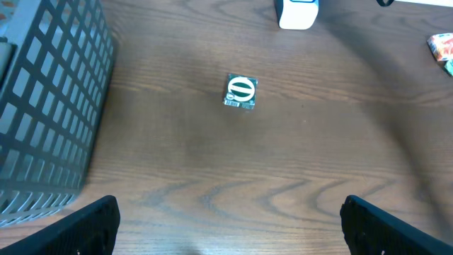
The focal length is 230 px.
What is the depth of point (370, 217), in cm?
7.6
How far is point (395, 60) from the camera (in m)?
0.601
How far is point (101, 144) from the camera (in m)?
0.432
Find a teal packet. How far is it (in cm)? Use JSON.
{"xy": [239, 98], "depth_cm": 47.6}
